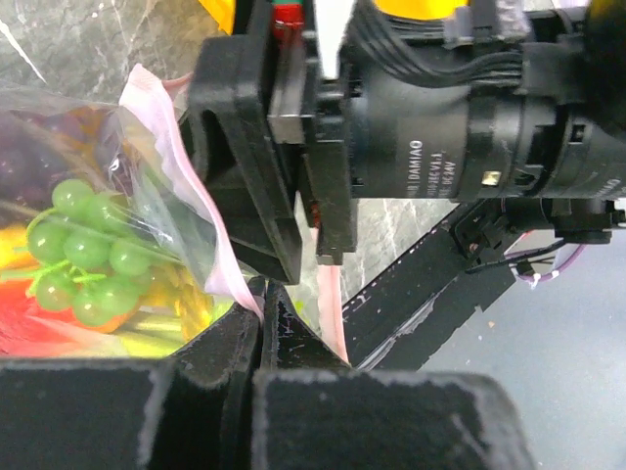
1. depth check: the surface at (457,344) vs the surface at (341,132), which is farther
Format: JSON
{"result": "surface at (457,344)"}
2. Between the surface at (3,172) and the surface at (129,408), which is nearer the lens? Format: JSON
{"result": "surface at (129,408)"}
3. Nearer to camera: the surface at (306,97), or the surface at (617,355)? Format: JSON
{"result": "surface at (306,97)"}
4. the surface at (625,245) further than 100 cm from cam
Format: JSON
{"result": false}
